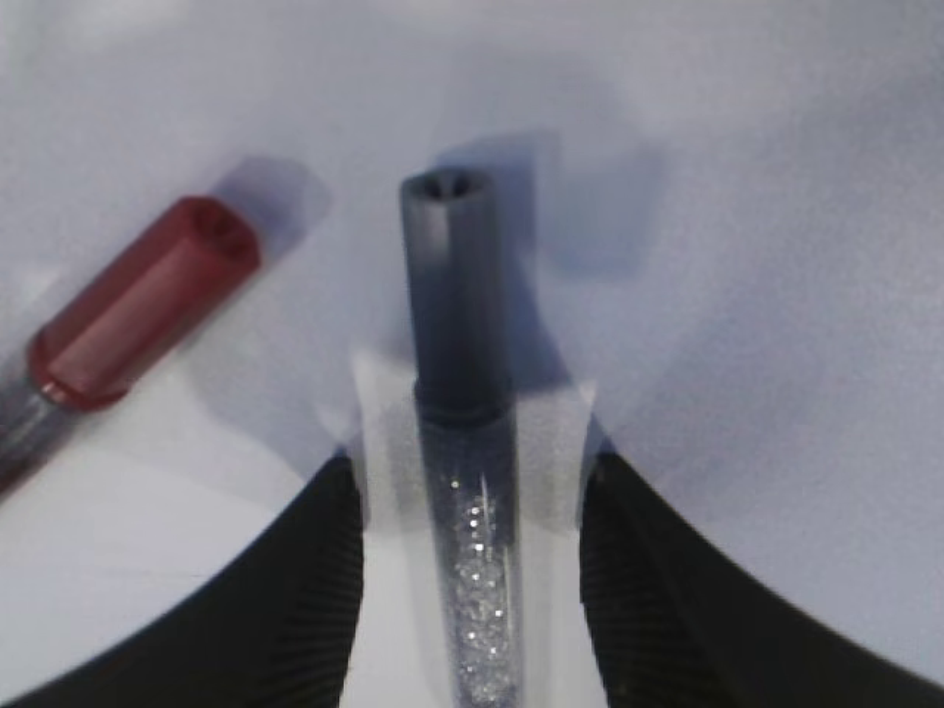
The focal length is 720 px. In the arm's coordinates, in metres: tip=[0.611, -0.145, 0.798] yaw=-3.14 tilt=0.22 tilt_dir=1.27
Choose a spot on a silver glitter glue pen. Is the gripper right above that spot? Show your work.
Silver glitter glue pen: at (465, 444)
Spot straight below the gripper: (467, 478)
Error right in the picture ≈ 0.000 m
Error up in the picture ≈ 0.021 m
Picture right, in the arm's axes = (cos(yaw), sin(yaw)) = (cos(-3.14), sin(-3.14)) = (-1.000, -0.002)
Picture up, in the arm's axes = (-sin(yaw), cos(yaw)) = (0.002, -1.000)
Move = error right × picture right + error up × picture up = 0.000 × (-1.000, -0.002) + 0.021 × (0.002, -1.000) = (0.000, -0.021) m
New position = tip + move = (0.611, -0.145) + (0.000, -0.021) = (0.611, -0.166) m
Distance to move = √(0.000² + (-0.021)²) = 0.021 m
Lined up (within 0.02 m)? 0.021 ≥ 0.02, so no
